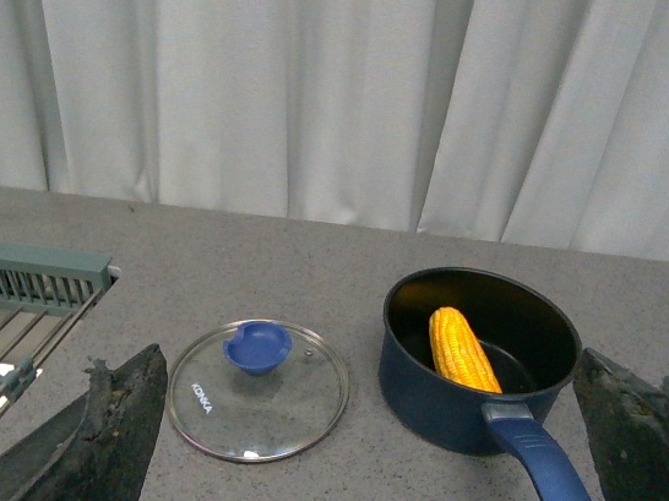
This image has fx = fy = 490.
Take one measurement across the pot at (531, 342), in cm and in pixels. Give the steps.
Real size ≈ 12.9 cm
Opposite edges: (480, 454), (578, 335)
Apparent size = √((578 − 480)² + (454 − 335)²) = 154 px
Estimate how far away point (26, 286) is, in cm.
64.2
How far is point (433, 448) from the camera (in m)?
0.415
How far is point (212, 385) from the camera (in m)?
0.457
